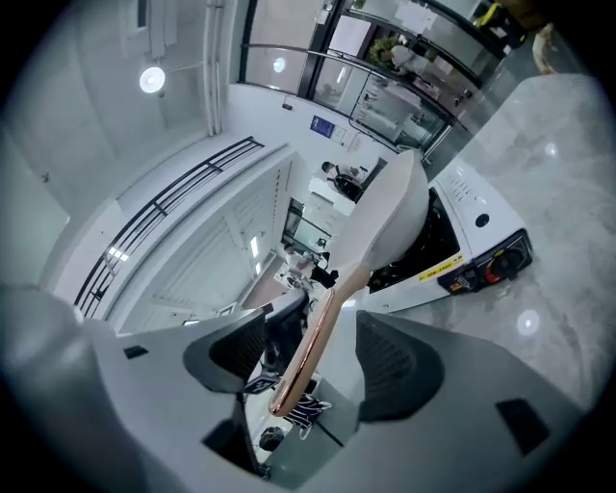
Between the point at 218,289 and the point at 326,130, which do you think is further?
the point at 218,289

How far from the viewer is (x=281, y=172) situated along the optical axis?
10.218ft

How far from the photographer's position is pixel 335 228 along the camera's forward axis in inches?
132.54

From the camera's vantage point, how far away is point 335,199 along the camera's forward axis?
8.850 ft

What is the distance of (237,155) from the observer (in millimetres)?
2395

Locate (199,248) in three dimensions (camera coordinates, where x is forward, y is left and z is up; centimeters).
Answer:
(206.6, 179.8, -10.0)

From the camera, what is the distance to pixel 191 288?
2.315m

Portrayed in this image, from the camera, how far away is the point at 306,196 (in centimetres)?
344.7

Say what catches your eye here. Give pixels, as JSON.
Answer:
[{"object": "handle", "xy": [313, 348]}]

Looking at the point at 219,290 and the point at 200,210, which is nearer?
the point at 200,210

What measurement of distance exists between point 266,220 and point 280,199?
0.770 metres

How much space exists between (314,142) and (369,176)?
1.185m

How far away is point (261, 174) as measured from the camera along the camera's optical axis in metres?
2.153

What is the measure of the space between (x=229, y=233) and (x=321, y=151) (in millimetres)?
2394

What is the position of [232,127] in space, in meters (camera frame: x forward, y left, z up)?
(2.651, 1.797, 2.712)

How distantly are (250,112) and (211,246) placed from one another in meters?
2.792

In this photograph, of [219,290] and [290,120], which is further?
[219,290]

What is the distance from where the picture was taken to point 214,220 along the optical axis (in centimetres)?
176.0
